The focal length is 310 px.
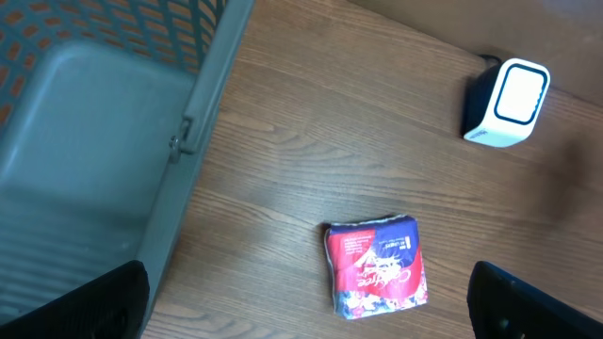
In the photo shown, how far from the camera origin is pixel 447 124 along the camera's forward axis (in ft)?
1.735

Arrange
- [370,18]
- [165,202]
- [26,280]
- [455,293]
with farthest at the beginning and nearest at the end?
[370,18], [455,293], [26,280], [165,202]

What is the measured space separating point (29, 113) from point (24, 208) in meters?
0.124

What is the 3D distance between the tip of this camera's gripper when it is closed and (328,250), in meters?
0.345

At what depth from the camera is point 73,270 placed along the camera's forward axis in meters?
0.385

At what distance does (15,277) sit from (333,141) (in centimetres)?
45.3

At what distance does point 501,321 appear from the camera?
0.257 feet

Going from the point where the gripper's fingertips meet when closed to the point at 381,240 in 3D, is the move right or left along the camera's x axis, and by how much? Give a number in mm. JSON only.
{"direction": "right", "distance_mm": 108}

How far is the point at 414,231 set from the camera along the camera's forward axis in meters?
0.438

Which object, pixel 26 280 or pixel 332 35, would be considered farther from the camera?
pixel 332 35

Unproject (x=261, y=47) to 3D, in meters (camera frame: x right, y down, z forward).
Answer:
(-0.067, -0.197, 0.488)

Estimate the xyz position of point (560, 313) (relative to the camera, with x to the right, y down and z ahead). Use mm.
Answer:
(53, 30, 63)

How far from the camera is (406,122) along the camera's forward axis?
1.690ft

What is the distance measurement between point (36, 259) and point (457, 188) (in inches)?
24.28

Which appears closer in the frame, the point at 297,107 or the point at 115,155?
the point at 115,155

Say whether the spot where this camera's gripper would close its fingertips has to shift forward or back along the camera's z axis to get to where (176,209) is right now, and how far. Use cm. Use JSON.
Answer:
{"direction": "forward", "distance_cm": 8.4}

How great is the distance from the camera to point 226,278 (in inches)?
17.07

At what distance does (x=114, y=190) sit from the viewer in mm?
408

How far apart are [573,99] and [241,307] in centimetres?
71.0

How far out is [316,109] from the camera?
0.490 meters

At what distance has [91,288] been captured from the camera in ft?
0.238

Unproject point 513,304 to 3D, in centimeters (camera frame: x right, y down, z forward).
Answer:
(5.0, 3.2, 7.2)

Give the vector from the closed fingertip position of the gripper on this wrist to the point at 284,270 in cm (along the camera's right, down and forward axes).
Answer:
(-2.7, 11.3, 35.4)

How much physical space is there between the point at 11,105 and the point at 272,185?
346 mm

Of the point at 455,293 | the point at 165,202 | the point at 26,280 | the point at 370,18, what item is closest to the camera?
the point at 165,202

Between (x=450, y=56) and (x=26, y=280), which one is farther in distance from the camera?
(x=450, y=56)

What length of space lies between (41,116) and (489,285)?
0.521 m
